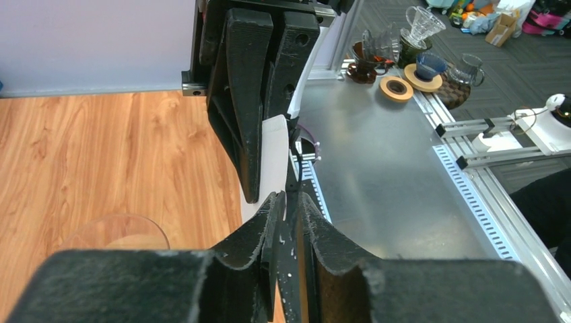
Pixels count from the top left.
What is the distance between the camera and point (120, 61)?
Estimated at 72.2 cm.
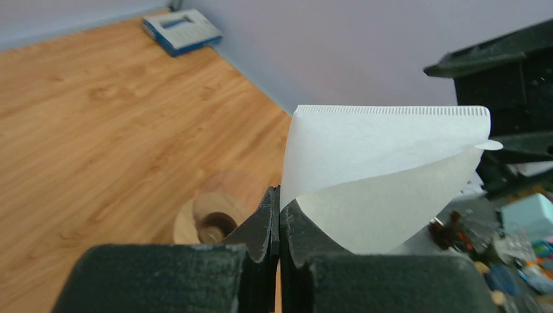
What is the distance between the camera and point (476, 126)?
Estimated at 13.1 cm.
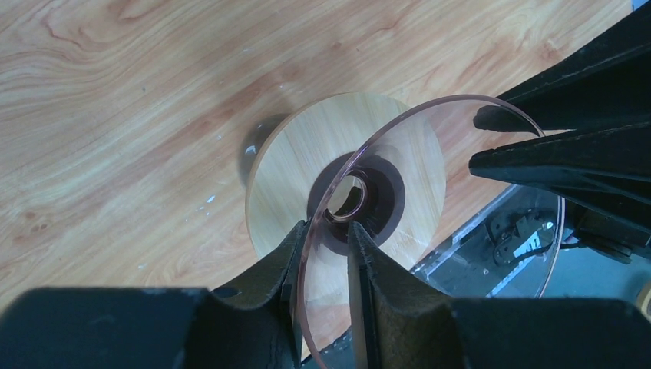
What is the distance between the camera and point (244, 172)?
Estimated at 29.4 cm.
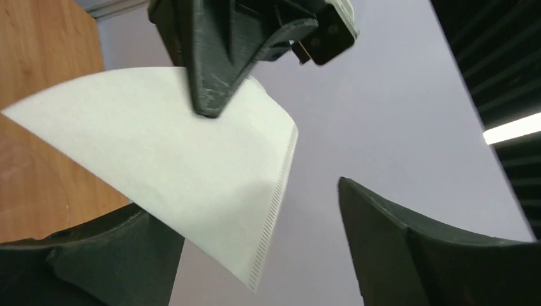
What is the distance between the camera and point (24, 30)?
Estimated at 52.8 cm.
